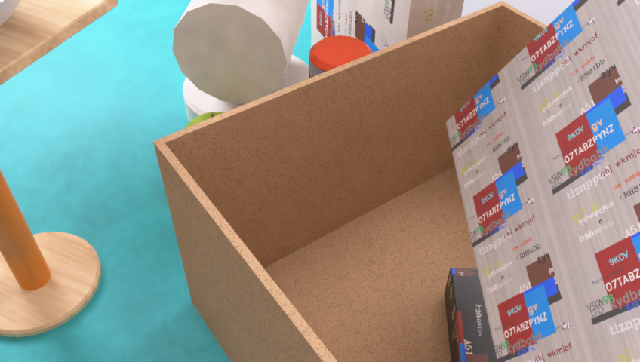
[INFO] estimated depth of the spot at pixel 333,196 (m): 0.512
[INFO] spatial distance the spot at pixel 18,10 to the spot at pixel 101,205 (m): 0.240
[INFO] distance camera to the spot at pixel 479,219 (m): 0.366
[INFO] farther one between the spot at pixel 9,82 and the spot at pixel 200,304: spot at pixel 9,82
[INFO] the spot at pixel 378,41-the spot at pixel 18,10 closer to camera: spot at pixel 18,10
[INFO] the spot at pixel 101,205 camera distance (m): 0.568
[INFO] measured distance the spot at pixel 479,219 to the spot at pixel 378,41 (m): 0.263
